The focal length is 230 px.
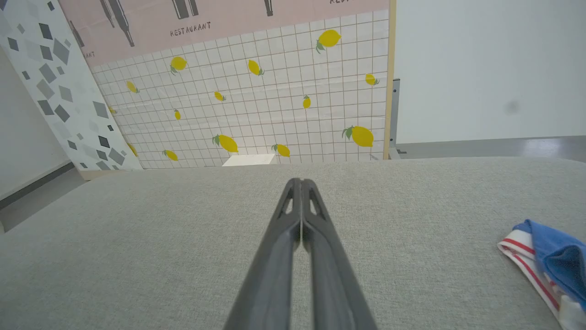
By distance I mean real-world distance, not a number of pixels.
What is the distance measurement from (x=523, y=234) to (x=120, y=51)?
1290 mm

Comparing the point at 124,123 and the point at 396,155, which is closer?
the point at 396,155

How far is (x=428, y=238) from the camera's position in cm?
23.8

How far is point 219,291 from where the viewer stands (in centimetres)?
22.1

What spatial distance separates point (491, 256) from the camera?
0.21 metres

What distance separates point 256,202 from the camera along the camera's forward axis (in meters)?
0.34

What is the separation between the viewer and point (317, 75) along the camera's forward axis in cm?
80.9

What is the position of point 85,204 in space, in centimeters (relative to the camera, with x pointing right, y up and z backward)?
(-40.4, -7.9, -42.8)

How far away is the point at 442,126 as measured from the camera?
986 millimetres

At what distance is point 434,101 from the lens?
94.5 cm

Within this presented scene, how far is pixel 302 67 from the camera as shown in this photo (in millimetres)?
806

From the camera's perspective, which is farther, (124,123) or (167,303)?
(124,123)

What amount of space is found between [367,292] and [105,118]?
139.7cm

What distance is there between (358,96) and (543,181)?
0.59 meters

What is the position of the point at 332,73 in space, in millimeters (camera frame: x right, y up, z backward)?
(139, 318, -793)

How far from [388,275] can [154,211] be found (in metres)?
0.35

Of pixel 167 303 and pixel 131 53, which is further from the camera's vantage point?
pixel 131 53
